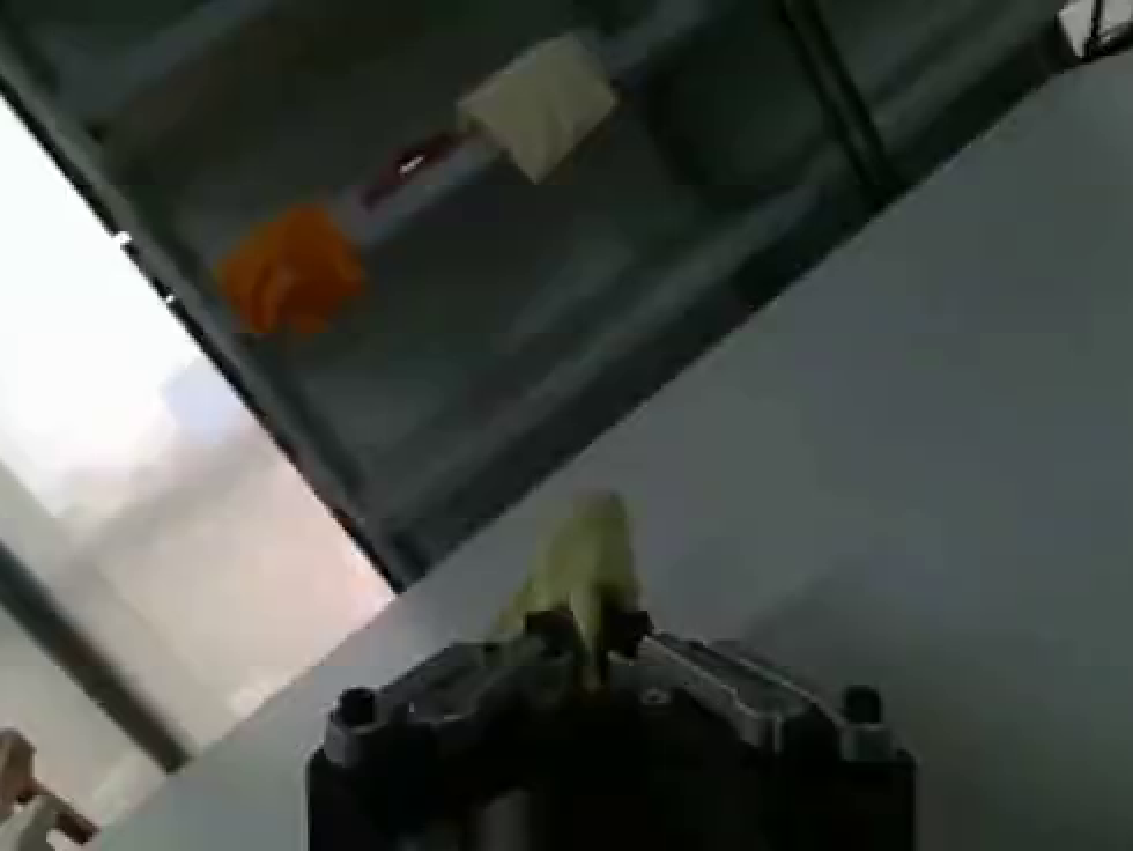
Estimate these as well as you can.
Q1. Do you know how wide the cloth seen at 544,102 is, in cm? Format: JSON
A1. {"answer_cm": 21}

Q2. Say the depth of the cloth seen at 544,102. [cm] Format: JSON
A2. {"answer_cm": 114}

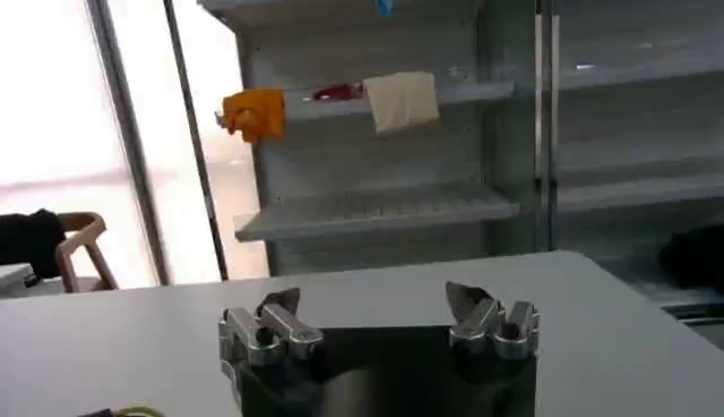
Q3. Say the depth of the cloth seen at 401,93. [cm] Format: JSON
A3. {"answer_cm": 109}

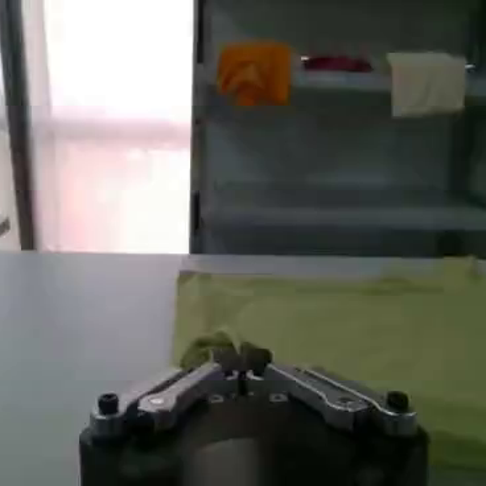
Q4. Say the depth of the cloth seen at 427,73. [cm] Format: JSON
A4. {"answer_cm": 110}

